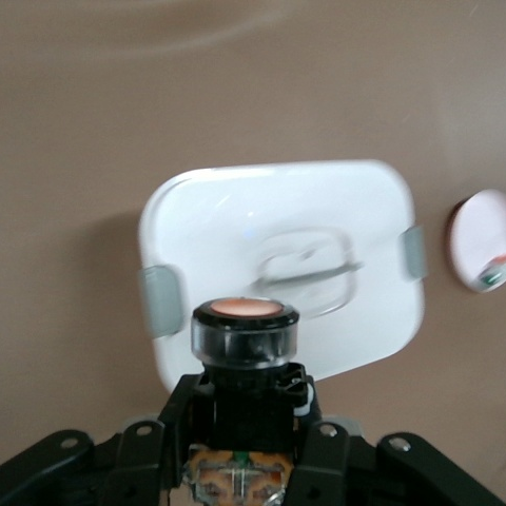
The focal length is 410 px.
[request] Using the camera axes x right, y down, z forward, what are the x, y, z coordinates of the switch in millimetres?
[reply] [-9, 26, 126]
